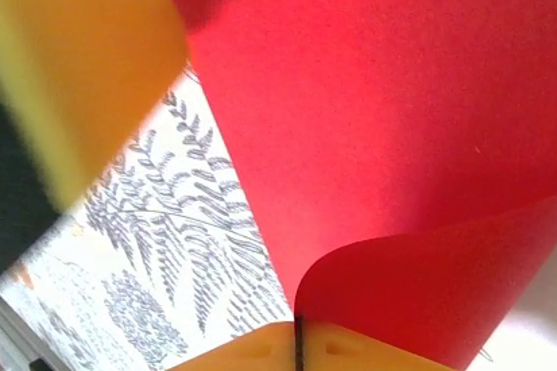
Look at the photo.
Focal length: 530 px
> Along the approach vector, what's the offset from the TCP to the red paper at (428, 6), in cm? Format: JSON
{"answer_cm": 1.5}
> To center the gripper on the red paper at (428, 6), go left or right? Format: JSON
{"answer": "right"}
